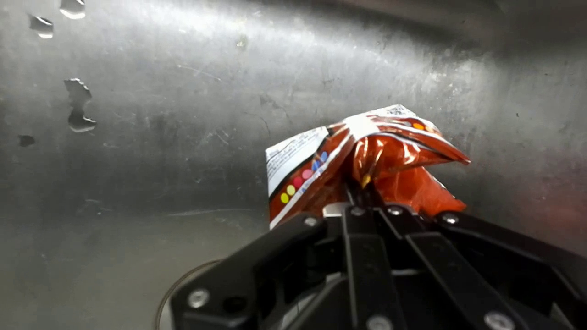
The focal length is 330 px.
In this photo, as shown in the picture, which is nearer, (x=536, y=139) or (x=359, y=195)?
(x=359, y=195)

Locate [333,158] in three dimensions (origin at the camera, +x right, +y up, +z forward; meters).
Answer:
(0.017, 0.001, 0.150)

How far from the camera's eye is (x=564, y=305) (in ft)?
0.295

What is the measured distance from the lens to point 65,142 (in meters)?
0.212

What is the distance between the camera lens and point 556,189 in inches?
8.09

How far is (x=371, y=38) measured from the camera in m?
0.245

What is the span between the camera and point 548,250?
10.2 centimetres

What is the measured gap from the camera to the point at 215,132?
0.769ft

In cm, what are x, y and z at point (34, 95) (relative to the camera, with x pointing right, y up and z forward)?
(-15.8, 4.0, 20.2)

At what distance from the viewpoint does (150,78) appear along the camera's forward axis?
0.216m

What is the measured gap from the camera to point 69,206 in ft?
0.727

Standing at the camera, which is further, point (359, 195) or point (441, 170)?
point (441, 170)

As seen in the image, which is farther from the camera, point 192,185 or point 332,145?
point 192,185

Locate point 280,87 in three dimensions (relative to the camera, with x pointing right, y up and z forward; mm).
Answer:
(-11, 52, 238)

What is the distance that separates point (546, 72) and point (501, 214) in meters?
0.100

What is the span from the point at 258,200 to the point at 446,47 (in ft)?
0.609

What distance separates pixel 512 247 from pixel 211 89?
0.191m

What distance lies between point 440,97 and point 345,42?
0.089 meters

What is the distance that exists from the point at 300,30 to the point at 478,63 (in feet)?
0.457

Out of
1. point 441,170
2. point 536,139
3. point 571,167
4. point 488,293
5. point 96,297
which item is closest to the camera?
point 488,293

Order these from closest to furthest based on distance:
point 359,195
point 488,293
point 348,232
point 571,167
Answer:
1. point 488,293
2. point 348,232
3. point 359,195
4. point 571,167

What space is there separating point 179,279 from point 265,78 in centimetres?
16.4

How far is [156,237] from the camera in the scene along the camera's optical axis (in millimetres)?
242
